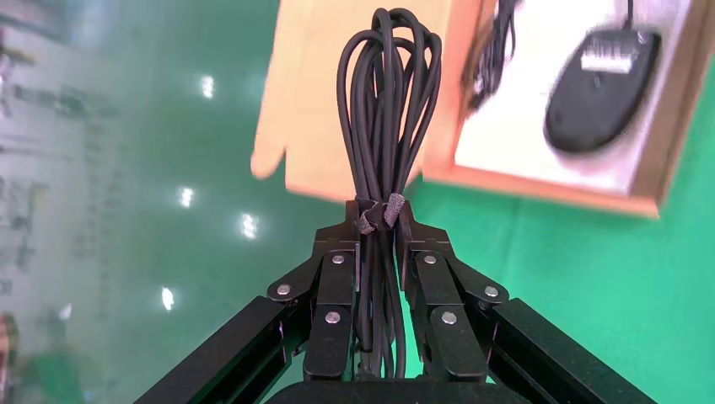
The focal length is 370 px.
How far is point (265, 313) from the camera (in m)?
0.10
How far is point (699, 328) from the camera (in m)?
0.27
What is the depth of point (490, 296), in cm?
10.7
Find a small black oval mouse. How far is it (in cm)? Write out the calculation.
Location: (599, 90)
Edges: (563, 71), (637, 105)
Apparent span = √((637 − 563)² + (105 − 71)²) = 81 px
Real span ≈ 6.3 cm
Distance = focal length × real span ÷ apparent span = 370 × 6.3 ÷ 81 = 28.8 cm
